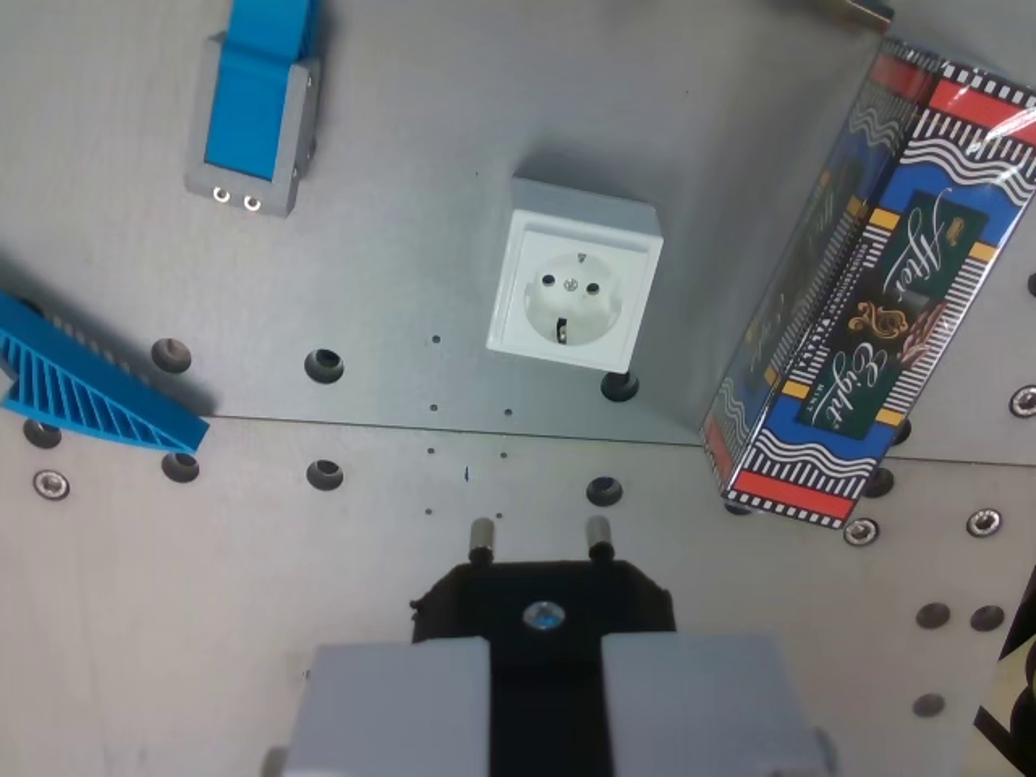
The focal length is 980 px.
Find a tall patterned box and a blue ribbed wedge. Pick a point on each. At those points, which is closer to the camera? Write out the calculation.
Tall patterned box: at (874, 292), depth ≈ 38.3 cm
Blue ribbed wedge: at (89, 389), depth ≈ 42.6 cm
Comparison: 38.3 < 42.6
Answer: tall patterned box
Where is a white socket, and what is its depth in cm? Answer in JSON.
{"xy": [575, 292], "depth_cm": 40.8}
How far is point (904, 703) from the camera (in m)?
0.558
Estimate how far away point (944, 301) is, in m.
0.385
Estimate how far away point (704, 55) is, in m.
0.399
